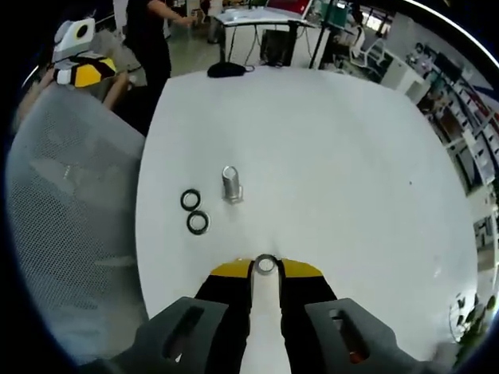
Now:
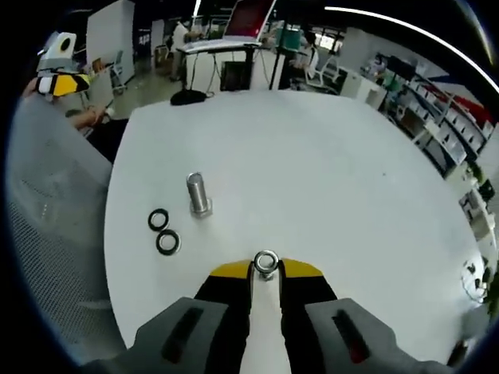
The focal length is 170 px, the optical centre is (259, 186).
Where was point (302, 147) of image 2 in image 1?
[338, 140]
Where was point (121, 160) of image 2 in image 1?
[154, 134]
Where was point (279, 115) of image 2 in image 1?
[319, 100]
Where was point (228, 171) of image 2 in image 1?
[262, 158]
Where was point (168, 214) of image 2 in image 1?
[200, 195]
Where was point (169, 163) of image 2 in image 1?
[204, 143]
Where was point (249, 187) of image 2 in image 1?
[280, 177]
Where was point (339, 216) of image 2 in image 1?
[358, 220]
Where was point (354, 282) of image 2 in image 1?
[354, 285]
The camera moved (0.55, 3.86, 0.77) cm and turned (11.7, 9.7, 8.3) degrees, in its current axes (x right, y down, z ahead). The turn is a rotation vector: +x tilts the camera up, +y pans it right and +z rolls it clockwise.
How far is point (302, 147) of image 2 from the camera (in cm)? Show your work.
Same point in image 1: (338, 140)
Lens distortion: too large to triangulate
Depth ~ 35.6 cm
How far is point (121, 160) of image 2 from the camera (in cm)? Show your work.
Same point in image 1: (154, 134)
Lens distortion: too large to triangulate
Depth ~ 25.9 cm
